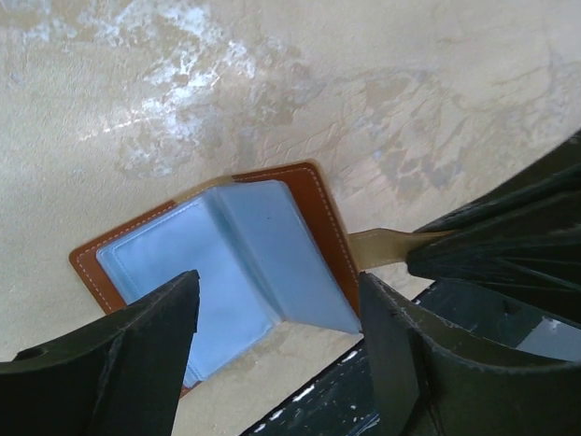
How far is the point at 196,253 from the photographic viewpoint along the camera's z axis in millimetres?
201

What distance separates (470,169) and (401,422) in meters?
0.267

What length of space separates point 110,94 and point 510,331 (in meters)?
0.391

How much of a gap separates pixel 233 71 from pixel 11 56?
0.102 metres

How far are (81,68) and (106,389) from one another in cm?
15.8

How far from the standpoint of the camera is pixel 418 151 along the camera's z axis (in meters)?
0.275

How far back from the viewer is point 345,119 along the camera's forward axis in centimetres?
24.2

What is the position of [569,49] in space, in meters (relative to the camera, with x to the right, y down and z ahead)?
(0.271, -0.164, 0.346)

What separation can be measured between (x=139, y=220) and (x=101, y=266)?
3.0cm

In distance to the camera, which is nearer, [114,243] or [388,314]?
[388,314]

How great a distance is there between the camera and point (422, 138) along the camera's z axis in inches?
10.86

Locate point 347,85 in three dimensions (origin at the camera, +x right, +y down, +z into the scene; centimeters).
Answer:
(3.8, -8.8, 24.0)

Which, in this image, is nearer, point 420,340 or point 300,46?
point 420,340

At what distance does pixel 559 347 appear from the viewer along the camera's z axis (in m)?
0.398

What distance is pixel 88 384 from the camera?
0.067 m

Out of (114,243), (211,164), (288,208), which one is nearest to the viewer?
(288,208)

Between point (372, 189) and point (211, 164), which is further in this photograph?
point (372, 189)

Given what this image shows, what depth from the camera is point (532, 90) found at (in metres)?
0.329

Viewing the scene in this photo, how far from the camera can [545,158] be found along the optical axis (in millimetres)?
120

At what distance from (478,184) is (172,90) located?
259 millimetres

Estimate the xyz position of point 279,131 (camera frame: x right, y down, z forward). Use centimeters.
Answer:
(-0.6, -5.3, 22.2)

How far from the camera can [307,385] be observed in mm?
258

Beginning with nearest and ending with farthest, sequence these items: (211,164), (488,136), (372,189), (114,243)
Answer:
(114,243)
(211,164)
(372,189)
(488,136)
